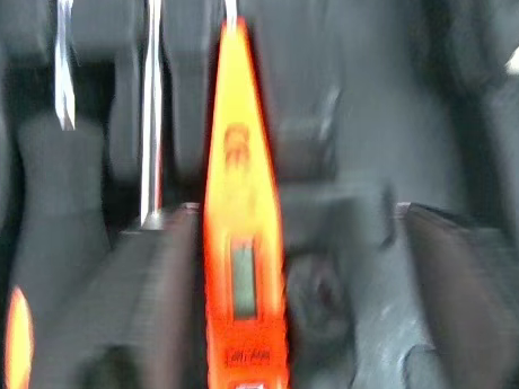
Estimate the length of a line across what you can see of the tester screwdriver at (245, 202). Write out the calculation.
Actual size ~ 1.7 cm
Opposite edges: (204, 205), (279, 201)
Size in the image = sqrt((279 - 204)**2 + (205 - 201)**2) = 75 px
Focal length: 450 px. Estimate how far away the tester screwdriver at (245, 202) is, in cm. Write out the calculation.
Distance = focal length * actual size / size in the image = 450 * 1.7 / 75 = 10.2 cm
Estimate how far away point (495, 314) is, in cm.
6.6
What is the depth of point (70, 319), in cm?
6.4
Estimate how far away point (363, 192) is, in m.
0.12
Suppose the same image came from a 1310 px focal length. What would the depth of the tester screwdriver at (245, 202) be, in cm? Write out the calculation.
Distance = focal length * actual size / size in the image = 1310 * 1.7 / 75 = 29.7 cm
